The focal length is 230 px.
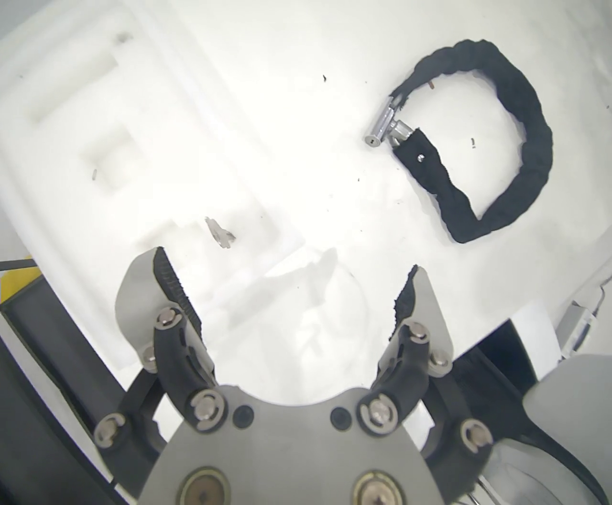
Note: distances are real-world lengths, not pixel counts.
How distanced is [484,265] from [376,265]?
0.136m

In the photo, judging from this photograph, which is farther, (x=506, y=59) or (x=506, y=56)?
(x=506, y=56)

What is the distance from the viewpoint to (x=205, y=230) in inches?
9.14

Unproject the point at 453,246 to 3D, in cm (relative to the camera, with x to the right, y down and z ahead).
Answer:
(18.4, -1.2, 25.6)

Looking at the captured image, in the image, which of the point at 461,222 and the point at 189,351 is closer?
the point at 189,351

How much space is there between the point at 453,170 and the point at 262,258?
0.236 m

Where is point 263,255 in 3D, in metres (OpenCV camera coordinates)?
(-0.030, -0.001, 0.240)

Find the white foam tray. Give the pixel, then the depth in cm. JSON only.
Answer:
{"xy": [86, 119], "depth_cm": 18.8}

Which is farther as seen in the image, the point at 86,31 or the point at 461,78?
the point at 461,78

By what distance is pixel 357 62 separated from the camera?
23.6cm

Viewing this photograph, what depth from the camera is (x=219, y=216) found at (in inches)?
9.17

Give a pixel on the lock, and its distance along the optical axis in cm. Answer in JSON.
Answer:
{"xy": [537, 145], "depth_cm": 23.9}

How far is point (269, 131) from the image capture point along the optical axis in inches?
9.20

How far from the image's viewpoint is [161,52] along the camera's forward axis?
7.29 inches

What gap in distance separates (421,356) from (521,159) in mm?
332

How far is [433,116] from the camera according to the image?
0.806ft

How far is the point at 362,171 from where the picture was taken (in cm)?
24.3

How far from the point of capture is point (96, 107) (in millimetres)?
188

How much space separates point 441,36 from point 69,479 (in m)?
1.018
